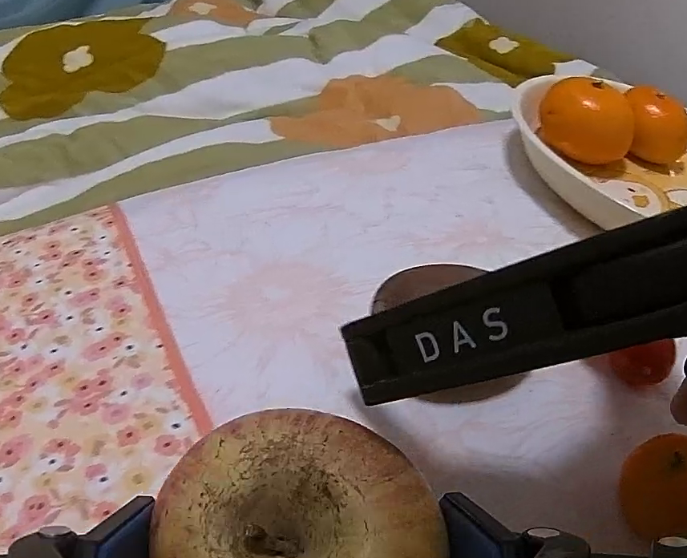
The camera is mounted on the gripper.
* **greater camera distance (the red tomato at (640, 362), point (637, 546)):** the red tomato at (640, 362)
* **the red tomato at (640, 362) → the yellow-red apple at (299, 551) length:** 17.1 centimetres
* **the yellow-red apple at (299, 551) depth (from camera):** 11.3 centimetres
